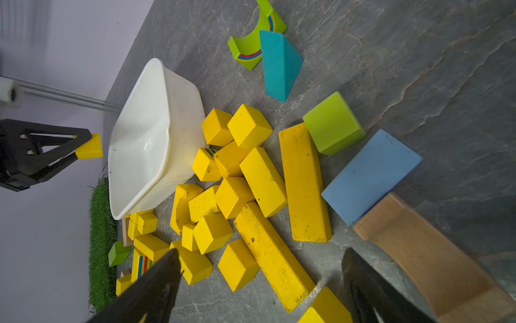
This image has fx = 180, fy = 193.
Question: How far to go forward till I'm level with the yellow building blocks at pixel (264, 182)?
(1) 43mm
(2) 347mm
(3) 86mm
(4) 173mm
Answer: 3

